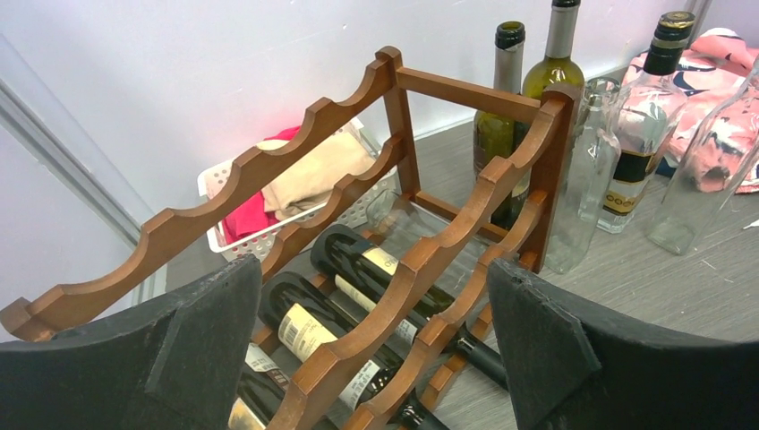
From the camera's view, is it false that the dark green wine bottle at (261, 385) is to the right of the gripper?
yes
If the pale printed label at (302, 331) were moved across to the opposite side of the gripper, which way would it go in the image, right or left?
right
